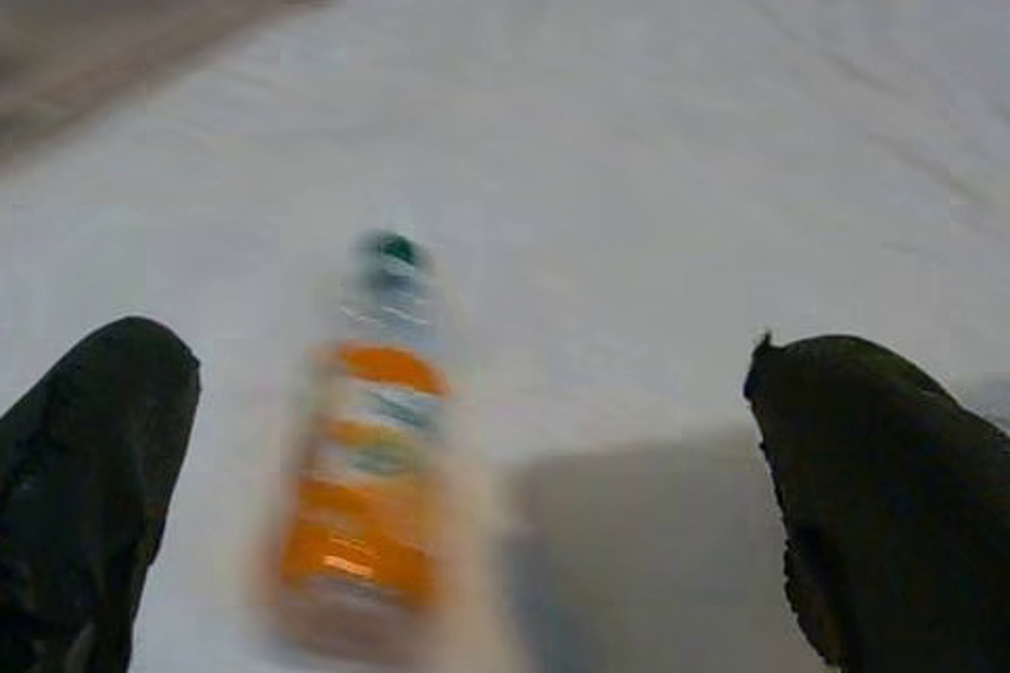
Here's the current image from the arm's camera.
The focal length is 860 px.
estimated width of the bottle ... 45mm
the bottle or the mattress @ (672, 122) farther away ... the mattress
